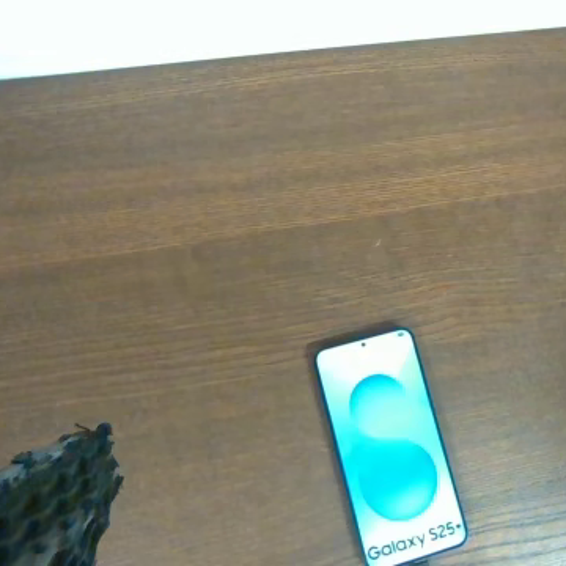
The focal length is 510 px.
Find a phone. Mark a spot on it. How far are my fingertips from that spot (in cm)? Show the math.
Where the fingertips would meet: at (354, 464), depth ≈ 9.5 cm
Phone: at (378, 400), depth ≈ 36.7 cm
Forward = object depth - fingertip depth = 36.7 - 9.5 = 27.2 cm
Right of the fingertips ≈ 1.4 cm
Down from the fingertips ≈ 4.9 cm
Total distance = √(forward² + right² + down²) = √(27.2² + 1.4² + 4.9²) = 27.7 cm
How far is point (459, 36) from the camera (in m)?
0.439
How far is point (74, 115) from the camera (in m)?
0.387
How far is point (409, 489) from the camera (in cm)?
35.8
